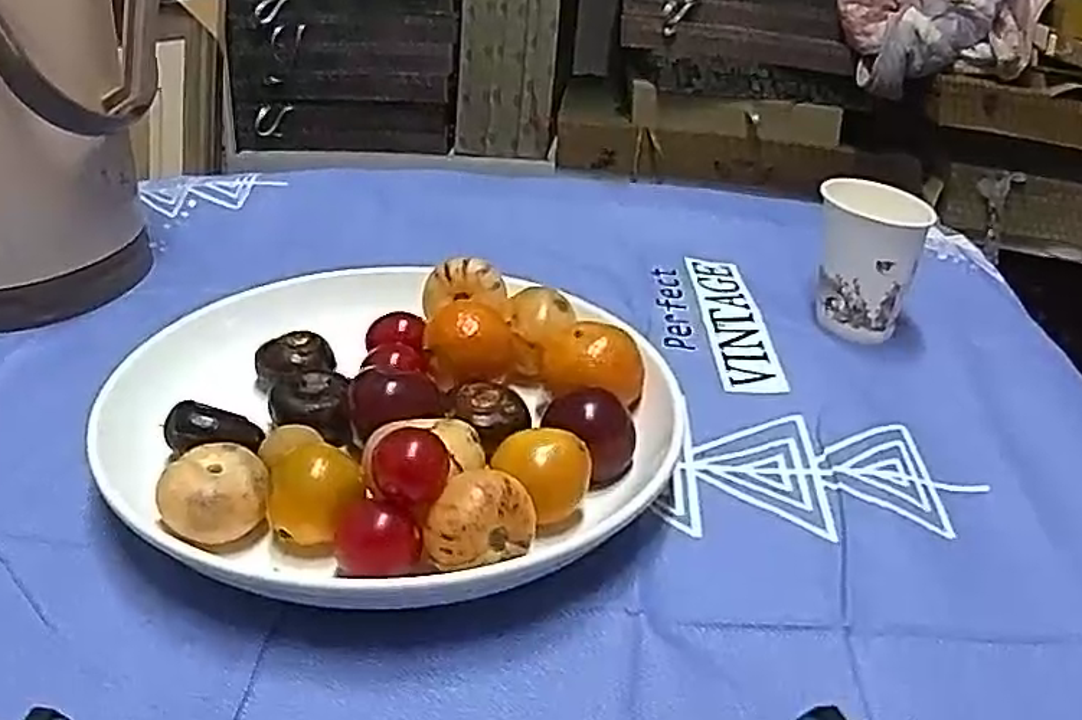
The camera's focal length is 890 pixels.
(1) Sweeping across the picture rightward, which of the paper cup or the small red tomato at (376, 537) gets touched first?
Solution: the small red tomato
(2) Is the paper cup's pixel x-coordinate greater than half the image width?
Solution: yes
(3) Is the claim 'the paper cup is nearer the camera than the tan fruit at (481, 524)' false?
Solution: yes
(4) Suppose the photo is turned upside down. Does the paper cup end up nearer the top than the tan fruit at (481, 524)?
Solution: no
(5) Would cropping away the left half of the photo leave the small red tomato at (376, 537) in it?
Solution: no
